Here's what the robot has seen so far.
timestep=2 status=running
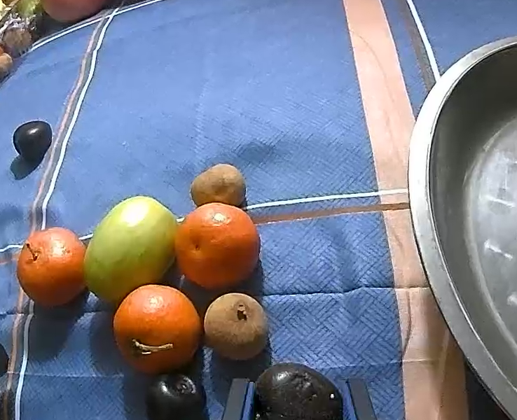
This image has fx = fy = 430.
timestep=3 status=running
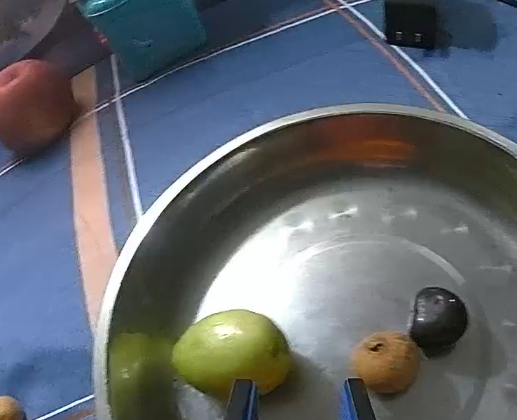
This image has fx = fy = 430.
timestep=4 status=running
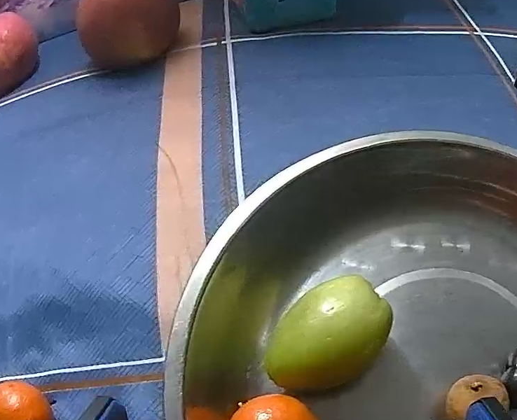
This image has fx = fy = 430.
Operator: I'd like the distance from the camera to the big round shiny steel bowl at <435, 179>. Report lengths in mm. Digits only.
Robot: 203
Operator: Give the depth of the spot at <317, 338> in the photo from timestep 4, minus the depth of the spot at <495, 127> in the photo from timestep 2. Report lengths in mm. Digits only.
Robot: -45
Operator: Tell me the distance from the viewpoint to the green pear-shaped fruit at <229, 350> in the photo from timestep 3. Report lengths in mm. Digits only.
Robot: 158
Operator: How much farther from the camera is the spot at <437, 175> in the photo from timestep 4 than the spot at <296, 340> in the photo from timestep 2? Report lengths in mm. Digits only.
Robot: 32
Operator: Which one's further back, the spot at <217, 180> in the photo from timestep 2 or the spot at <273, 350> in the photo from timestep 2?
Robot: spot at <217, 180> in the photo from timestep 2
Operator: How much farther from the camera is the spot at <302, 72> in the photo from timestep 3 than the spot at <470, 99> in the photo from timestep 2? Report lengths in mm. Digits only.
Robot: 105
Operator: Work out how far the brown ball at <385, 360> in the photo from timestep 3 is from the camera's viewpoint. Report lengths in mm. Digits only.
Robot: 152
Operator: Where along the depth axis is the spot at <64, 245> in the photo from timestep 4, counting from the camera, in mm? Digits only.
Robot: 221
